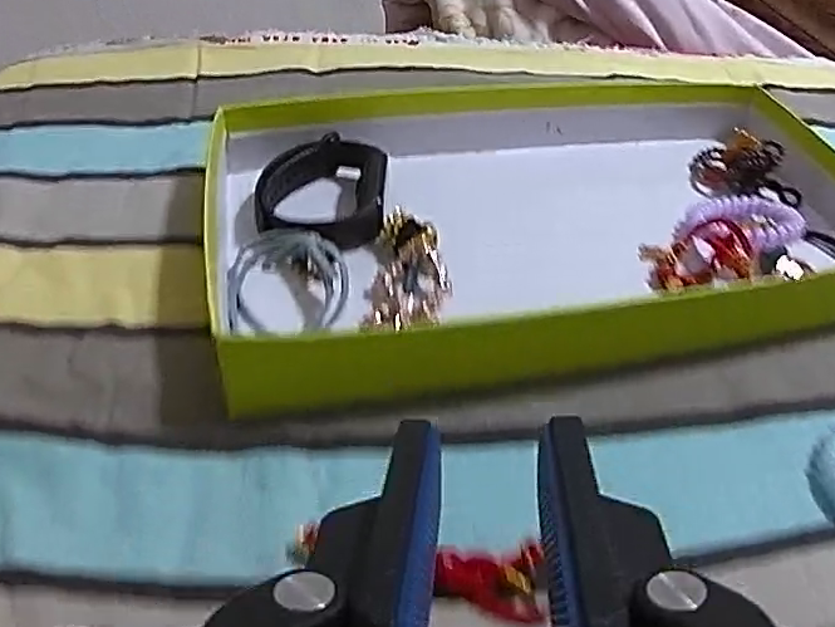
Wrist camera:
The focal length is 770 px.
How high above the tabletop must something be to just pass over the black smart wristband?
2.0 cm
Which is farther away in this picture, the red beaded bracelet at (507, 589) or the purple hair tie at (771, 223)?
the purple hair tie
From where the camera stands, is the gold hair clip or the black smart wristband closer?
the gold hair clip
